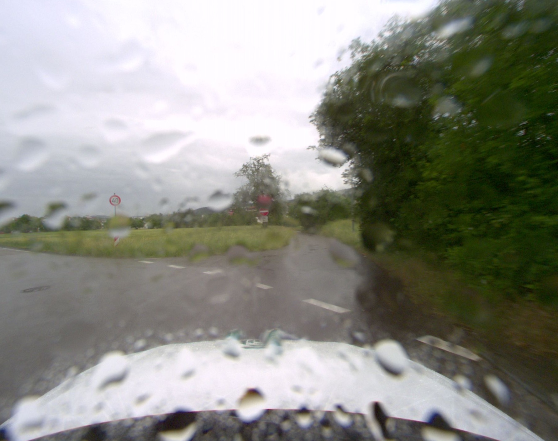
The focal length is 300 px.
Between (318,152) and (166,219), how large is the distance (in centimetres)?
1034

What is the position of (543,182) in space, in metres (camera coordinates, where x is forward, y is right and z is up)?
(3.73, 2.92, 0.42)

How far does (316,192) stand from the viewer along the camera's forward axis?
40748 mm

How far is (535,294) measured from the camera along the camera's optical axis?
443 cm

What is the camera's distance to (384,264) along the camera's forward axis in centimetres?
1059

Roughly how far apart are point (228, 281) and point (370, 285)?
3.59 m

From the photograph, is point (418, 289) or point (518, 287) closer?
point (518, 287)

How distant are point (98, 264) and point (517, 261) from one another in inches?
675

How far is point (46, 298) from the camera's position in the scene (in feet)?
21.4

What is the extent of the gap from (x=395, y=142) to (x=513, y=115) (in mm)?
3954

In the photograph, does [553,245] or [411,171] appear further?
[411,171]

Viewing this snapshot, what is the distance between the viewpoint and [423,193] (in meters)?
7.22

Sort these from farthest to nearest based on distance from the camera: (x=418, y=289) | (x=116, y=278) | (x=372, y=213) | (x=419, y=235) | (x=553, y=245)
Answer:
(x=372, y=213) > (x=116, y=278) > (x=419, y=235) > (x=418, y=289) > (x=553, y=245)

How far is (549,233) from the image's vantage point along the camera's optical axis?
3.95 metres

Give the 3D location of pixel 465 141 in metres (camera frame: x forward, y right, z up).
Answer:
(4.71, 2.66, 1.12)

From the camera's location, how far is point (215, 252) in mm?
15584

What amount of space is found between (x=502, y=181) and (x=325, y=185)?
120 ft

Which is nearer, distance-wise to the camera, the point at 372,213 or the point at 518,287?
the point at 518,287

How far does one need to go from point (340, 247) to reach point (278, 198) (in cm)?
2383

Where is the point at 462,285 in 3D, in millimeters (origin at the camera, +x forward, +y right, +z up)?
(5435, 3046, -1087)

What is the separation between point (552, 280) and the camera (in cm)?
416

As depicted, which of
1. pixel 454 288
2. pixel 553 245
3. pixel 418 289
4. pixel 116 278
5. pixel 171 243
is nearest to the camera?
pixel 553 245

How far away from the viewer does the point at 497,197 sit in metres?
5.71
